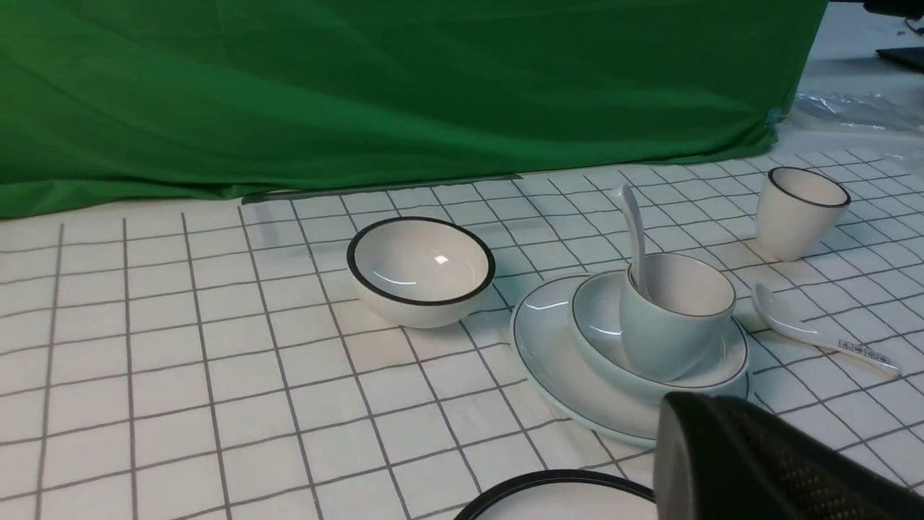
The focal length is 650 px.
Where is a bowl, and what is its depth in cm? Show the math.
Position in the image: (419, 261)
Opposite edges: (350, 272), (494, 272)
Size in pixels = 494 − 350 = 144 px
Physical size ≈ 10.8 cm
Depth = focal length × physical size / size in pixels = 650 × 10.8 / 144 = 48.8 cm
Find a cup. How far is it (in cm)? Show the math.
Position in the image: (803, 203)
Opposite edges: (796, 258), (809, 170)
Size in pixels = √((809 − 796)² + (258 − 170)²) = 89 px
Physical size ≈ 8.8 cm
Depth = focal length × physical size / size in pixels = 650 × 8.8 / 89 = 64.3 cm
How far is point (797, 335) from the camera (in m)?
0.56
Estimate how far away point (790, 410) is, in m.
0.49
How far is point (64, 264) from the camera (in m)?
0.51
